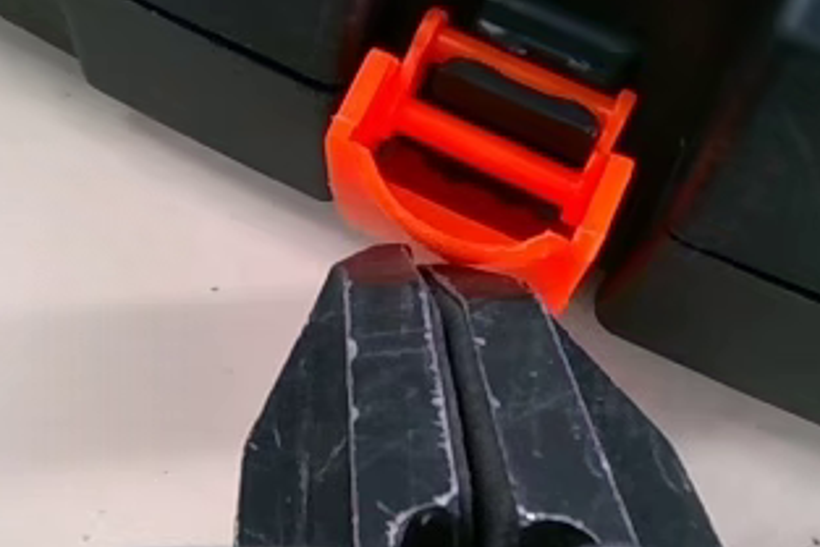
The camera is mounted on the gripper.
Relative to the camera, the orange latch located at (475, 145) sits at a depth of 10.1 cm.
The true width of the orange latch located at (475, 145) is 2.8 cm.
